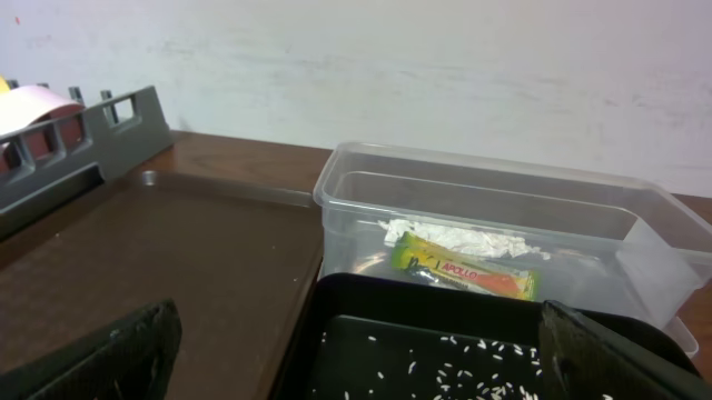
The camera is separated from the surface at (640, 377) by six centimetres.
Seen from the camera, the surface at (172, 169) lies further off than the surface at (424, 360) by about twenty-five centimetres.
Straight-line distance, the surface at (416, 159) to the surface at (73, 183): forty-one centimetres.
Relative to the camera, the surface at (513, 109) sits at a depth of fifty-three centimetres.
Of the surface at (73, 183) and the surface at (283, 340), the camera is farther from the surface at (73, 183).
